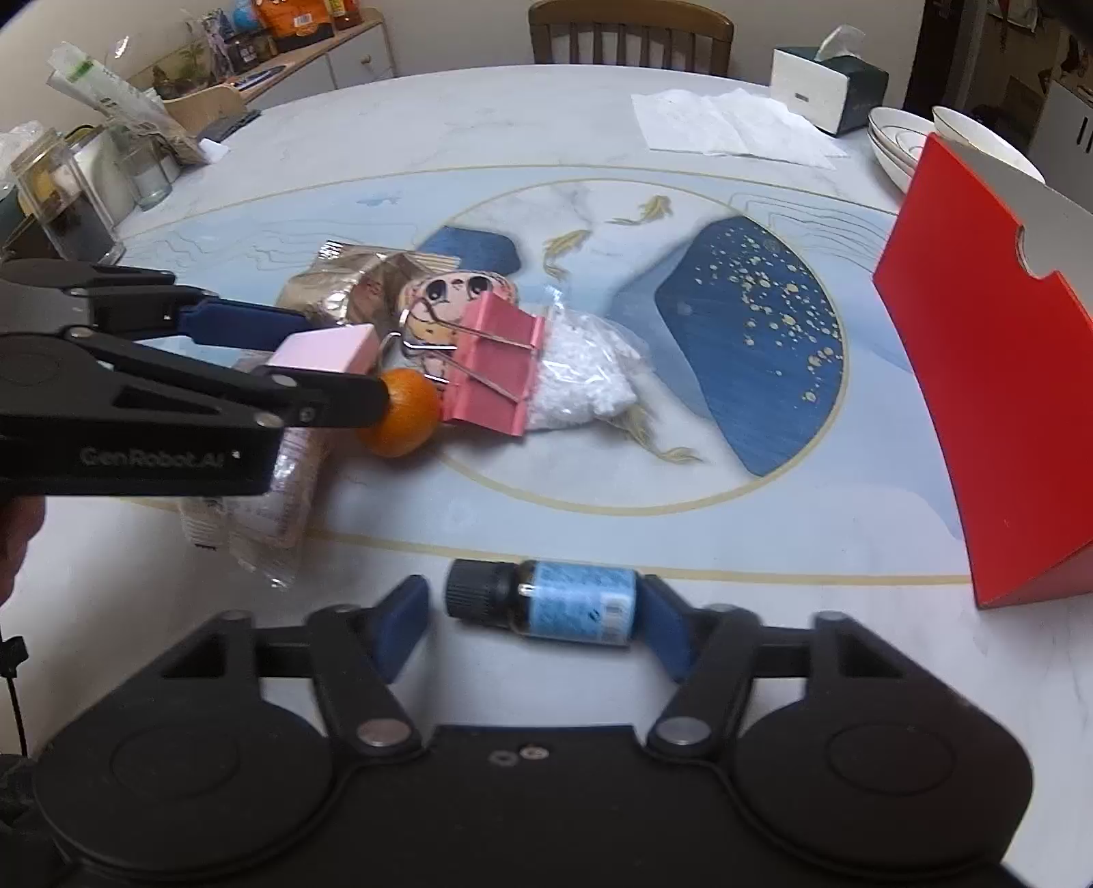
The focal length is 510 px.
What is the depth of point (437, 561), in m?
0.18
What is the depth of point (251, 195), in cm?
36.8
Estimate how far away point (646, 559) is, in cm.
17.8
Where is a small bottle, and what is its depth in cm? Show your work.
Pixel: (548, 599)
Edges: (445, 590), (635, 608)
Size in pixels = √((635 − 445)² + (608 − 590)²) = 191 px
Real size ≈ 5.5 cm
Distance = focal length × real size / size in pixels = 510 × 5.5 / 191 = 14.7 cm
